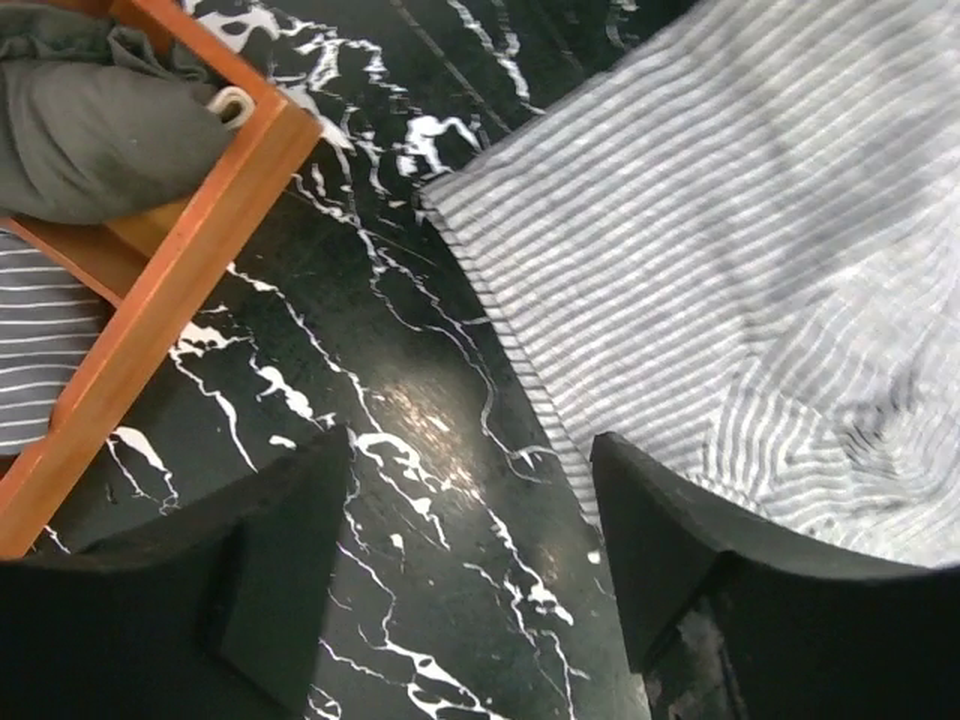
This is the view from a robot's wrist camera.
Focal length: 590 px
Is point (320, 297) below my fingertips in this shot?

No.

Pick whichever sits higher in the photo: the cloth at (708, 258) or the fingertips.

The cloth at (708, 258).

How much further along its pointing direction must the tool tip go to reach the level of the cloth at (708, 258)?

~0.105 m.

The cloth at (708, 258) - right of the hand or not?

Yes.

